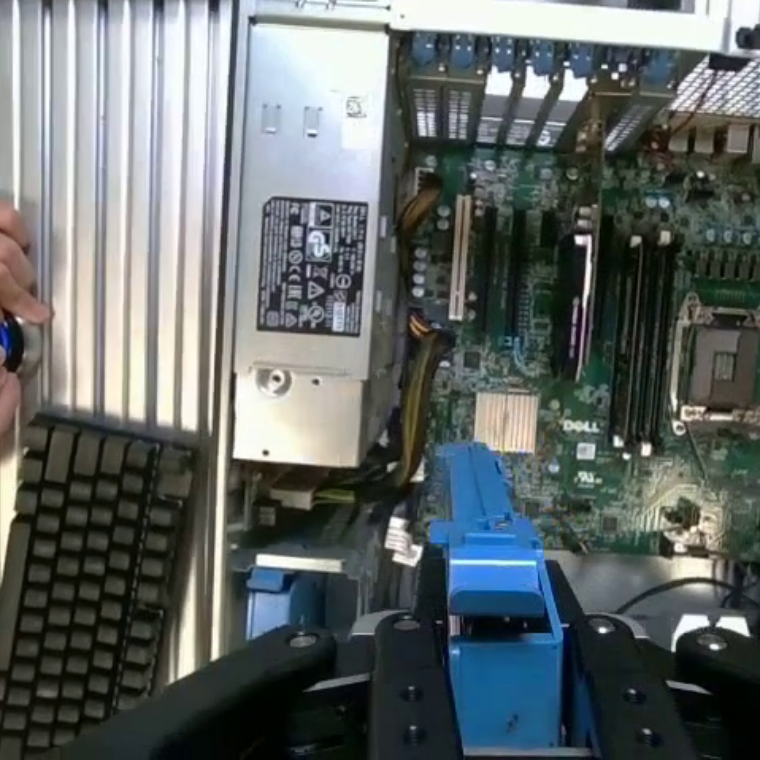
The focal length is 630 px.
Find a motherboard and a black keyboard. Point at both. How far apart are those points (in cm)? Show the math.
Motherboard: at (670, 426), depth: about 45.7 cm
Black keyboard: at (102, 497), depth: about 44.8 cm
Gap in the image plane: about 41.6 cm
Depth gap = 45.7 - 44.8 = 0.9 cm
Total distance = sqrt(gap in the image plane^2 + depth gap^2) = sqrt(41.6^2 + 0.9^2) = 41.6 cm
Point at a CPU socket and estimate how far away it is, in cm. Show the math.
Pixel: (725, 346)
Edges: (718, 425), (729, 306)
Apparent size = sqrt((729 - 718)^2 + (425 - 306)^2) = 120 px
Real size: about 8.6 cm
Distance = focal length * real size / apparent size = 630 * 8.6 / 120 = 45.1 cm
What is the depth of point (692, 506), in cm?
46.0
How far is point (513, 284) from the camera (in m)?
0.44
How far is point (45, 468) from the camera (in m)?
0.45
